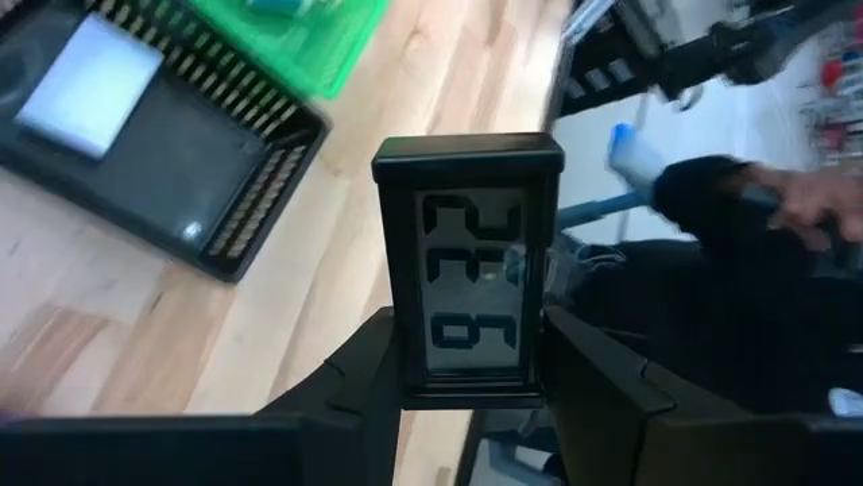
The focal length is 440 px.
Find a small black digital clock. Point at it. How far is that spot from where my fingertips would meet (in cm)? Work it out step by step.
Where the fingertips would meet: pixel (475, 323), depth ≈ 11.0 cm
Small black digital clock: pixel (465, 184), depth ≈ 8.1 cm
Ahead = object depth - fingertip depth = 8.1 - 11.0 = -2.9 cm
Right of the fingertips ≈ -0.4 cm
Down from the fingertips ≈ -3.1 cm
Distance = √(ahead² + right² + down²) = √((-2.9)² + (-0.4)² + (-3.1)²) = 4.3 cm
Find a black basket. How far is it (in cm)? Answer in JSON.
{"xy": [208, 73], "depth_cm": 24.5}
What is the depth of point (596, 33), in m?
0.643
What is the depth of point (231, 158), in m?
0.270
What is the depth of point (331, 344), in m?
0.309
